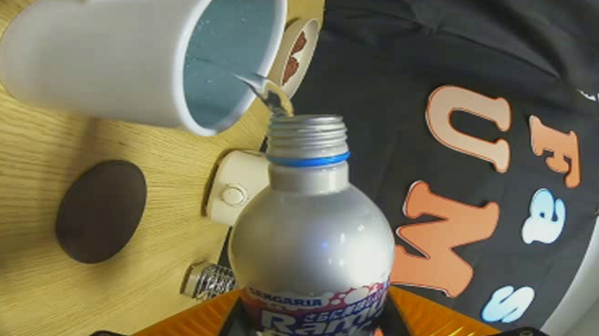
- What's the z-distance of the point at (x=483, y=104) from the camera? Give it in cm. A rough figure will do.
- 73 centimeters.
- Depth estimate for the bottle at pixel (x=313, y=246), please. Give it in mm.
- 94 millimeters.
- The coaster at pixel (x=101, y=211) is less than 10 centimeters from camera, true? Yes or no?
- No.
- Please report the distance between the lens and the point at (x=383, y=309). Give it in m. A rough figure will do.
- 0.12 meters.
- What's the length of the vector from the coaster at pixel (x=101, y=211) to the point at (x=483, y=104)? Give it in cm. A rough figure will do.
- 91 centimeters.
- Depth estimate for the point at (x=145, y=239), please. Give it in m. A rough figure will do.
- 0.28 meters.
